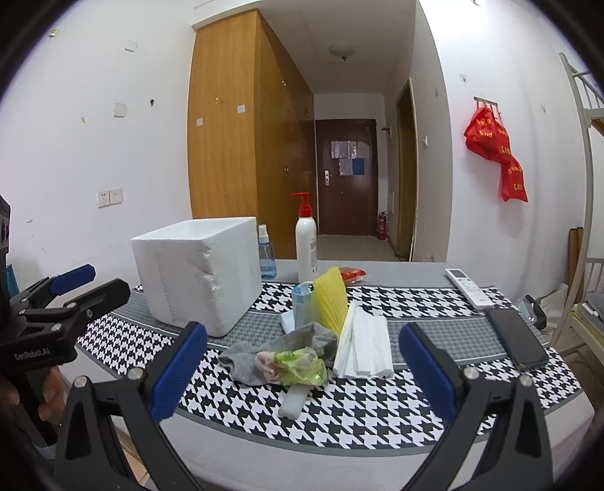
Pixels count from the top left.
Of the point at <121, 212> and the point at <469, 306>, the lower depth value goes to the point at <469, 306>.
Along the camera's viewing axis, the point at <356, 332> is 29.9 cm out.
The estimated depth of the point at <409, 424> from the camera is 17.3 cm.
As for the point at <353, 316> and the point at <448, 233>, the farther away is the point at <448, 233>.
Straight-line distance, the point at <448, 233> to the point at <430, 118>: 88.9 cm.
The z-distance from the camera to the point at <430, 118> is 130.3 cm.
